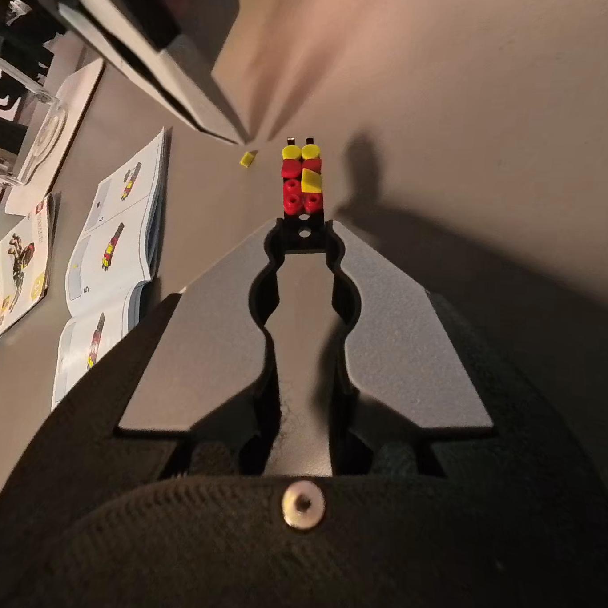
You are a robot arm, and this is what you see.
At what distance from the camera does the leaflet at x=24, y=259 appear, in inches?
15.2

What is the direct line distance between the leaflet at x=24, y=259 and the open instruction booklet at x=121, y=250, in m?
0.217

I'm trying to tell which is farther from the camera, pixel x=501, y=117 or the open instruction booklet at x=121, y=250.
open instruction booklet at x=121, y=250

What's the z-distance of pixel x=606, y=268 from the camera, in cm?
10.3

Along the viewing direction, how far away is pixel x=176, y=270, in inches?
9.0

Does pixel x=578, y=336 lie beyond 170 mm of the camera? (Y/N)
N

